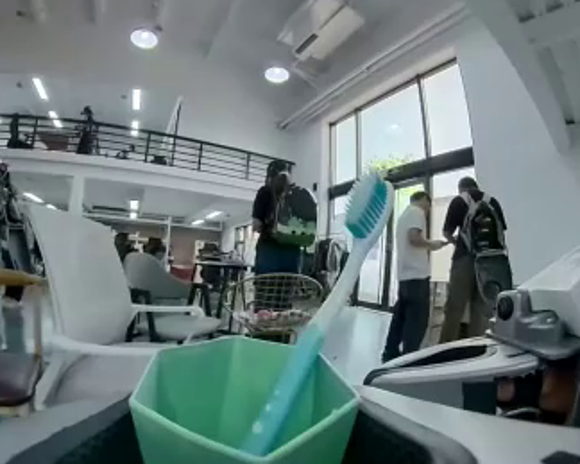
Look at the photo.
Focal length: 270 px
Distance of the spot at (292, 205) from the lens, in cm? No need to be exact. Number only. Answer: 189
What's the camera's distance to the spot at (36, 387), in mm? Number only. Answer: 395
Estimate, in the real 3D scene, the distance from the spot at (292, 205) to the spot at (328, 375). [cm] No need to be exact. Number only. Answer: 180
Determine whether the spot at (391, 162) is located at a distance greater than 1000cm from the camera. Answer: no
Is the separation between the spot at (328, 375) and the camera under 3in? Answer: no
